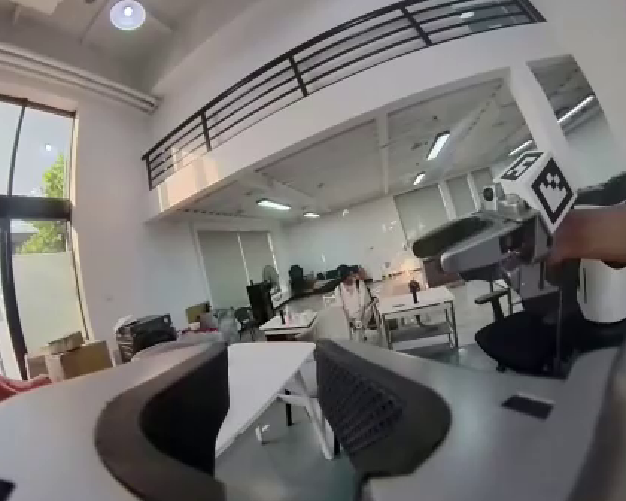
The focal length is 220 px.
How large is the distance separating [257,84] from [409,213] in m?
4.976

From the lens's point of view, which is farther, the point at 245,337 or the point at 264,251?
the point at 264,251

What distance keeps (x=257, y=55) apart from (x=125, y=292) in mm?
4123

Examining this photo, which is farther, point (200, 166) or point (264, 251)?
point (264, 251)

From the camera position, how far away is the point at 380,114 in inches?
85.92

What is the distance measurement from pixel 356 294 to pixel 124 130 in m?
4.911

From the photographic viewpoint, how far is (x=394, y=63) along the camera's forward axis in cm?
192.1

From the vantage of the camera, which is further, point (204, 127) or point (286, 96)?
point (204, 127)

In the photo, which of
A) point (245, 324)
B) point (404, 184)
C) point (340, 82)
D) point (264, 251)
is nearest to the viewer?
point (340, 82)

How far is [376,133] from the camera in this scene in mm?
3041

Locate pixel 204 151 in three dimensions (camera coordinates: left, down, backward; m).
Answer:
(1.583, -1.492, -2.910)

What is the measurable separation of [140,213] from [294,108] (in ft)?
10.118

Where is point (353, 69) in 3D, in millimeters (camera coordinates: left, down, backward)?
(-574, -2138, -2247)

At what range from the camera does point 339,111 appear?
2.146 metres

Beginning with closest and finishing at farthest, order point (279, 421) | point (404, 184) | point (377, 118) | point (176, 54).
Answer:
1. point (279, 421)
2. point (377, 118)
3. point (176, 54)
4. point (404, 184)

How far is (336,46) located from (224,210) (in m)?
3.954

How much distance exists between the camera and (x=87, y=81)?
1.922m

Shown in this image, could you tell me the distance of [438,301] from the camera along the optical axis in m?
2.093

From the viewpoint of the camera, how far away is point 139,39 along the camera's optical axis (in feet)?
7.863

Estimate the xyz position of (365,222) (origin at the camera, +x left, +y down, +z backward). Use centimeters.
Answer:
(-143.8, -73.2, -609.3)

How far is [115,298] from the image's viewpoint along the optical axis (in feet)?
8.228

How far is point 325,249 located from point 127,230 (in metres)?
4.874

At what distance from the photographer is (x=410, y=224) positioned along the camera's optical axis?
6010 mm
